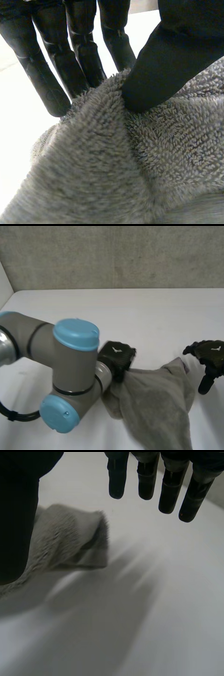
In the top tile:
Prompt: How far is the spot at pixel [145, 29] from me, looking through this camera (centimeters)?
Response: around 49.9 cm

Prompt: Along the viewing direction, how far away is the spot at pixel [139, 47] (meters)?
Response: around 0.413 m

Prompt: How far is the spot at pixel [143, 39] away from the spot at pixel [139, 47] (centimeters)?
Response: around 4.2 cm

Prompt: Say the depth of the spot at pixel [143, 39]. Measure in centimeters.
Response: around 44.1 cm

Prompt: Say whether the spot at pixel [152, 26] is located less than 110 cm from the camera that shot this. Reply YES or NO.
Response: YES

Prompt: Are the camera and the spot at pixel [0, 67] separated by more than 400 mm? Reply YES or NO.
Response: YES

